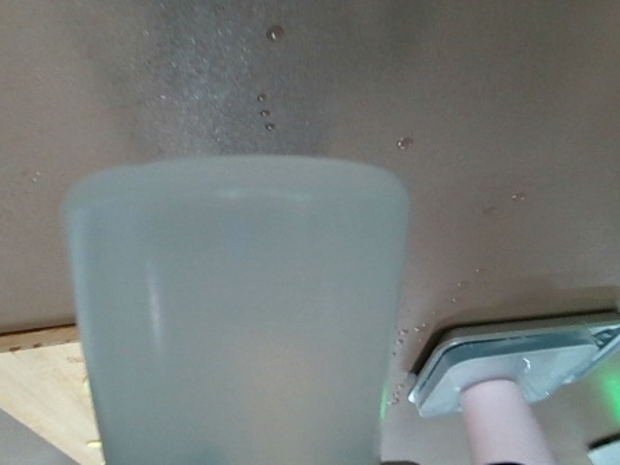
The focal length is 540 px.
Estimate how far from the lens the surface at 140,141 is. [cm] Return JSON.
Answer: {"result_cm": 26.4}
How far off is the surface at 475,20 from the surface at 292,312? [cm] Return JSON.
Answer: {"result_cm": 20.0}
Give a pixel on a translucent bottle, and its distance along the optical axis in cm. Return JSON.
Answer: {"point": [237, 359], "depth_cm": 8.5}
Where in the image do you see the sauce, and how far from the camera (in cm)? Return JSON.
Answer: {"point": null, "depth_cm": null}
